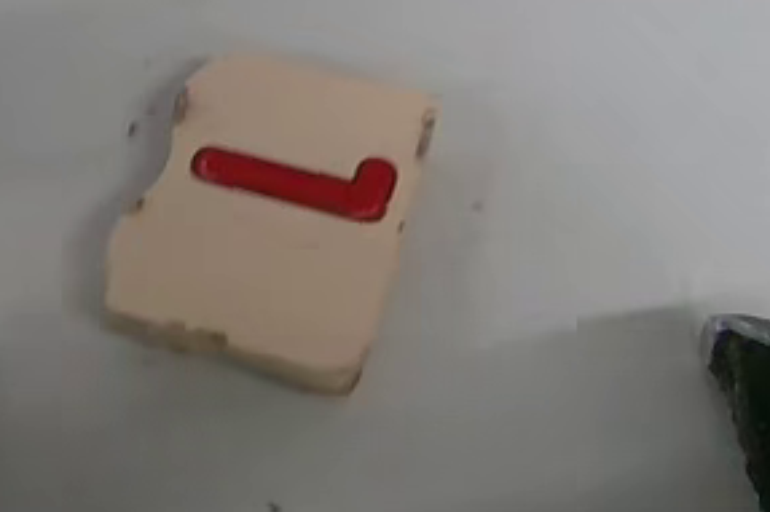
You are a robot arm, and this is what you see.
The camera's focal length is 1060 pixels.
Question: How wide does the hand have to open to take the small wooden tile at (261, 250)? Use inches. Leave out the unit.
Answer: 1.0

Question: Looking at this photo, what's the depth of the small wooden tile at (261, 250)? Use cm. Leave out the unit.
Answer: 10.8

